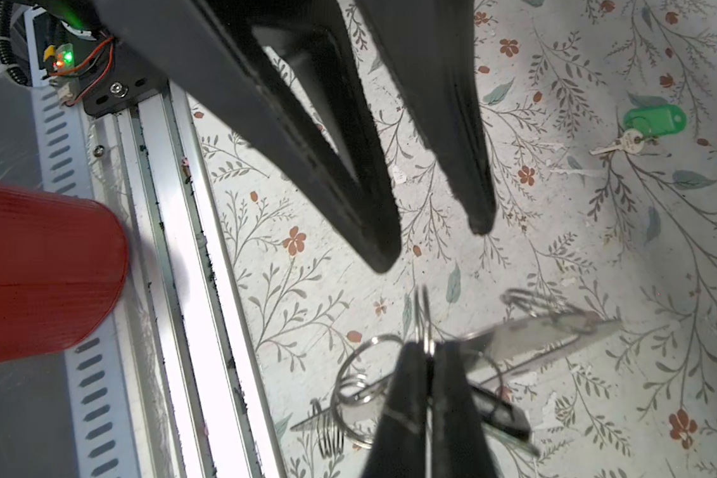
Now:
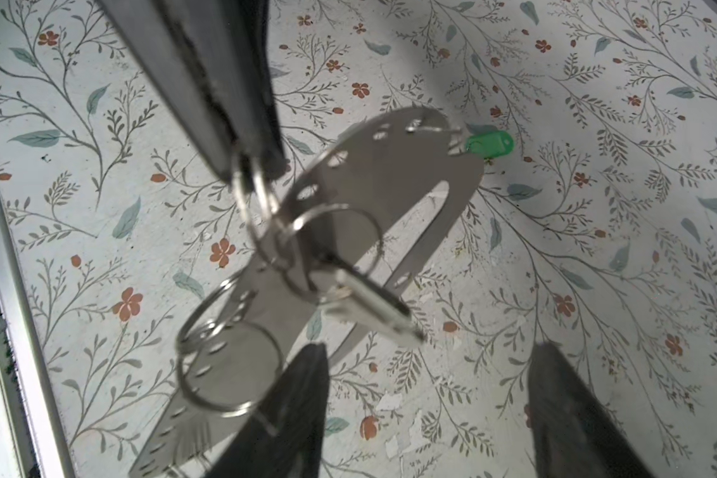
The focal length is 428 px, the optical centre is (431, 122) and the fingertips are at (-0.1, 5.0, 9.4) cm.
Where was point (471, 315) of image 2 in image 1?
[617, 309]
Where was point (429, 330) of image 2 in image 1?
[568, 316]
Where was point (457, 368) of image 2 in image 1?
[597, 360]
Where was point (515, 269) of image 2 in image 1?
[673, 268]
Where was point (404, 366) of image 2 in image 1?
[541, 348]
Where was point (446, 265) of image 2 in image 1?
[592, 251]
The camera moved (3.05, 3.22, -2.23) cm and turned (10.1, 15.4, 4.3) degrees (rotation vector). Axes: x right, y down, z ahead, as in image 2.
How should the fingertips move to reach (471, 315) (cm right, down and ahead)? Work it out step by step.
Same point in image 1: (617, 309)
Lens distortion: small
Corrected for the turn = (617, 309) rotated by (-10.1, -15.4, -4.3) degrees = (518, 376)
Parallax in y = 376 - 315 = 61 px
Pixels from centre = 376 - 122 = 254 px
Depth = (focal length * move down - pixels from centre * move ahead) / parallax = (428 * 3.22 - 254 * (-2.23)) / 61 = (1378.16 - (-566.42)) / 61 = 1944.58 / 61 = 31.9 cm
Right of the camera ~ 3.0 cm
Down from the camera ~ 13.5 cm
From the fingertips = (right, down, depth) - fingertips = (3.0, 13.5, 31.9) - (-0.1, 5.0, 9.4) = (3.1, 8.5, 22.5) cm
If I closed now, would that point be between the fingertips? no
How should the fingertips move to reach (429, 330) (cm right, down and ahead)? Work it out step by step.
Same point in image 1: (568, 316)
Lens distortion: small
Corrected for the turn = (568, 316) rotated by (-10.1, -15.4, -4.3) degrees = (473, 394)
Parallax in y = 394 - 330 = 64 px
Pixels from centre = 394 - 122 = 272 px
Depth = (focal length * move down - pixels from centre * move ahead) / parallax = (428 * 3.22 - 272 * (-2.23)) / 64 = (1378.16 - (-606.56)) / 64 = 1984.72 / 64 = 31.0 cm
Right of the camera ~ -0.2 cm
Down from the camera ~ 14.2 cm
From the fingertips = (right, down, depth) - fingertips = (-0.2, 14.2, 31.0) - (-0.1, 5.0, 9.4) = (-0.1, 9.2, 21.6) cm
If I closed now, would that point be between the fingertips? no
